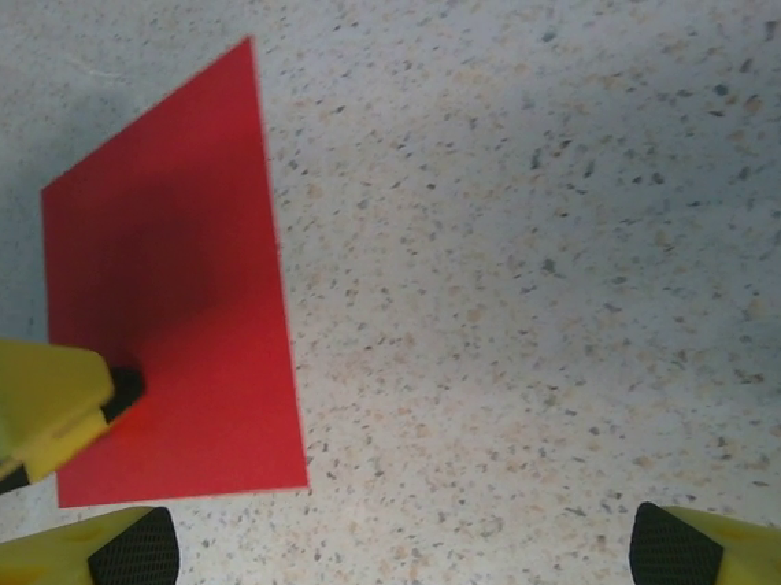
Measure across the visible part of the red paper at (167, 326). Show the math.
Physical size: about 18.8 cm
Opposite edges: (148, 112), (183, 497)
Size in the image = sqrt((183 - 148)^2 + (497 - 112)^2) = 387 px
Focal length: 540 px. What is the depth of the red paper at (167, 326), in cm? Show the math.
Distance from the camera = focal length * physical size / size in the image = 540 * 18.8 / 387 = 26.2 cm
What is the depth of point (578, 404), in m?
0.147
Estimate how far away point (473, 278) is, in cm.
16.6
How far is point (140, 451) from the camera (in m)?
0.257
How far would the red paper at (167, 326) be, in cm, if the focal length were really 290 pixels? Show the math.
Distance from the camera = focal length * physical size / size in the image = 290 * 18.8 / 387 = 14.1 cm
